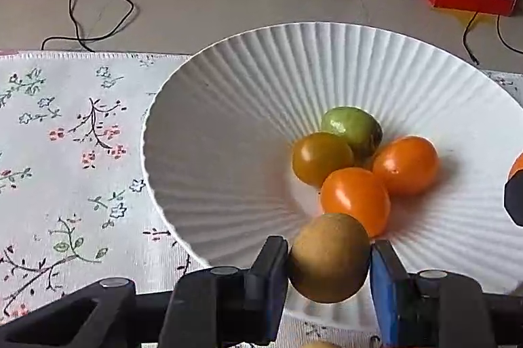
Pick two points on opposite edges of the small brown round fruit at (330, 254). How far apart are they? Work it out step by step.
Physical size ~ 2.7 cm
Opposite edges: (328, 304), (332, 213)
Size in pixels = sqrt((332 - 328)**2 + (304 - 213)**2) = 91 px
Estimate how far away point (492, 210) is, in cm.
23.6
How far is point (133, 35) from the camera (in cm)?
91.2
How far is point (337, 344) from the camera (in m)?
0.20
